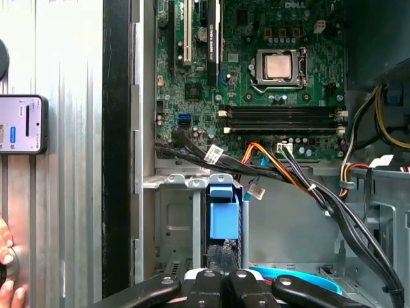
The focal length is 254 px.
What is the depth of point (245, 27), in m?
0.33
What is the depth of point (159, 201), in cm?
34.2
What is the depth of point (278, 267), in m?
0.34
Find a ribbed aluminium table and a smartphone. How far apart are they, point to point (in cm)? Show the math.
Ribbed aluminium table: pixel (71, 212), depth ≈ 34.5 cm
Smartphone: pixel (22, 124), depth ≈ 33.4 cm
Offset in the image plane ≈ 13.4 cm
Depth offset = 34.5 − 33.4 = 1.1 cm
Straight-line distance = √(offset in the image plane² + depth offset²) = √(13.4² + 1.1²) = 13.4 cm
